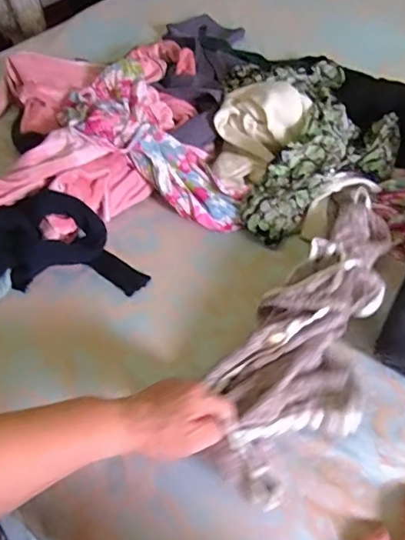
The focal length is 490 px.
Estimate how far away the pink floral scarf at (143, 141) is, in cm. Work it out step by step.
Edges: (73, 92), (239, 224)
Real size ≈ 34.2 cm
Size in the image = √((239 − 73)² + (224 − 92)²) = 212 px
Distance from the camera = focal length × real size ÷ size in the image = 490 × 34.2 ÷ 212 = 79.0 cm
